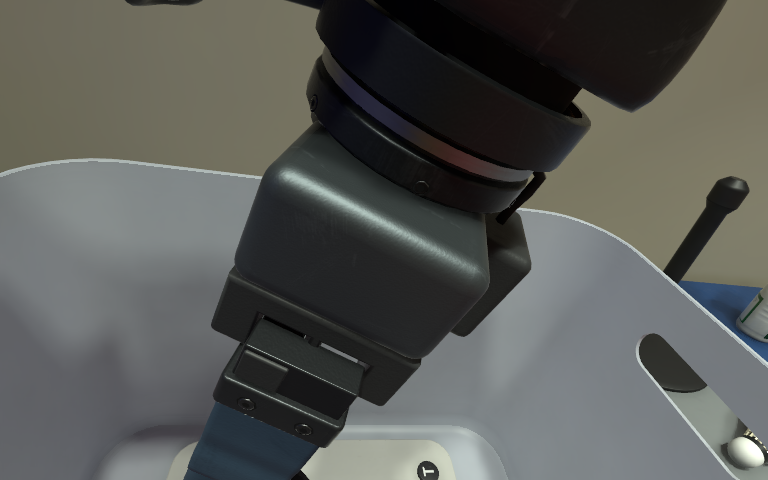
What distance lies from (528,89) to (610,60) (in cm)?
1.4

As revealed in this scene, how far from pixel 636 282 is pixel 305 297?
247 mm

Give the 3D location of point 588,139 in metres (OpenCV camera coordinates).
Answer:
(0.300, -0.147, 0.596)

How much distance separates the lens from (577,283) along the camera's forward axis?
0.30 meters

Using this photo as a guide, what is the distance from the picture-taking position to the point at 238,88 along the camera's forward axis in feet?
1.65

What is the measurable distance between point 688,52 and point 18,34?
0.62 metres

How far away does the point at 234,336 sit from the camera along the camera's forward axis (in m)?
0.10

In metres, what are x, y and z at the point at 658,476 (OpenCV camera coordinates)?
(0.153, 0.132, 0.226)

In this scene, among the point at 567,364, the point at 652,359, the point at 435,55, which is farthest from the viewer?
the point at 652,359

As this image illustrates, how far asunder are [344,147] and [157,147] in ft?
1.75

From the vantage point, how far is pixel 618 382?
0.26 metres

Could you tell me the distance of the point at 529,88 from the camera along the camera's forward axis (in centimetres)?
7.9

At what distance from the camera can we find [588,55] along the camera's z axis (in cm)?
7.1

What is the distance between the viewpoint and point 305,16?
1.541 ft

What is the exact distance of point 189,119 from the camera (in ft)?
1.69

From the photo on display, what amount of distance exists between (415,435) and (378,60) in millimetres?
372

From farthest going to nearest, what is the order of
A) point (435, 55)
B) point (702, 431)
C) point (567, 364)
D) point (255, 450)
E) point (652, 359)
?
point (652, 359), point (702, 431), point (567, 364), point (255, 450), point (435, 55)

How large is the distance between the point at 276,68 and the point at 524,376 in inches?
17.18

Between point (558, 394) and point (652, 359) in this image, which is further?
point (652, 359)

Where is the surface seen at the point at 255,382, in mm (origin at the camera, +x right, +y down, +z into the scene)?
(-30, 33, 93)

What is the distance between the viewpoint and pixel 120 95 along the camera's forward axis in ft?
1.61

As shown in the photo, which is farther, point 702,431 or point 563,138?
point 702,431
